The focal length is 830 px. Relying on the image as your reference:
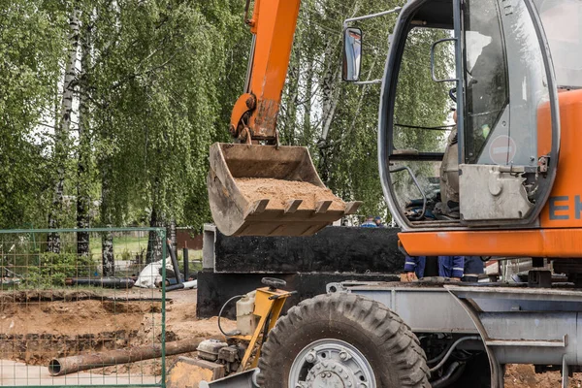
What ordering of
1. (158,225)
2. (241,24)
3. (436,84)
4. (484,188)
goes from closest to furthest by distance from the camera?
1. (484,188)
2. (436,84)
3. (241,24)
4. (158,225)

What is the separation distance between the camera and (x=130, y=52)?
1834 cm

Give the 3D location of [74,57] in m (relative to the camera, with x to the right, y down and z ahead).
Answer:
(-4.56, -2.87, 17.52)

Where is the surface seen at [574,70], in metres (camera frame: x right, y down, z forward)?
(1.74, -0.76, 5.11)

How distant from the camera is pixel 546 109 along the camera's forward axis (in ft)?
16.2

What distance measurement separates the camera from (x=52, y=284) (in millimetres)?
11719

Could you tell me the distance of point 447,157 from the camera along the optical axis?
5.89m

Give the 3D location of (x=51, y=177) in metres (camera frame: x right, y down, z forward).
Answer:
(-4.99, -0.35, 17.38)

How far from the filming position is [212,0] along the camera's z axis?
19.9 metres

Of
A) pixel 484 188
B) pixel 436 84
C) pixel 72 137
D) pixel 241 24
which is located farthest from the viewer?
pixel 241 24

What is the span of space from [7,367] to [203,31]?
10.9 meters

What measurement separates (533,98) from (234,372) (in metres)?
3.49

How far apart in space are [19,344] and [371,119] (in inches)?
530

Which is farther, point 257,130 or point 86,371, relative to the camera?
point 86,371

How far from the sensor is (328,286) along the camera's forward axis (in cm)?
571

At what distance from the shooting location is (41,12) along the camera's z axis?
52.7 feet

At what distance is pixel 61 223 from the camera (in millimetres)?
17734

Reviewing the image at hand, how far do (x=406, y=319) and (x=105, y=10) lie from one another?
45.4ft

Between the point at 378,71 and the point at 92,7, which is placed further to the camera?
the point at 378,71

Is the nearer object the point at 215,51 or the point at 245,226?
the point at 245,226

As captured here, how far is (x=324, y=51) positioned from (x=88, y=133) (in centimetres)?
754

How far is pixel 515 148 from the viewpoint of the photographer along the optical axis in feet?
16.7

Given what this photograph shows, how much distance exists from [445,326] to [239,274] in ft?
20.9
